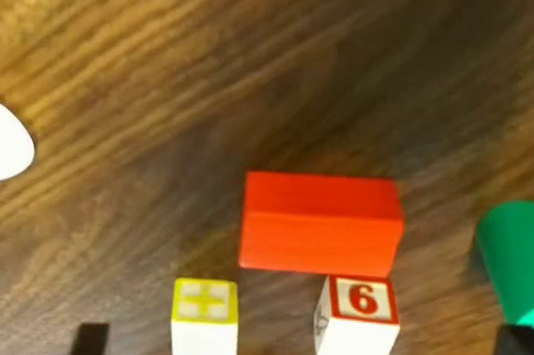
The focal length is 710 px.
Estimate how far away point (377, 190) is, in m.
0.280
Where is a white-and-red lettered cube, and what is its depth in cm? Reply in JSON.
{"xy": [355, 314], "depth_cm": 30.6}
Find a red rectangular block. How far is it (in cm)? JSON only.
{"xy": [321, 219], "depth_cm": 26.6}
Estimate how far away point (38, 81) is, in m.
0.271
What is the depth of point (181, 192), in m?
0.300
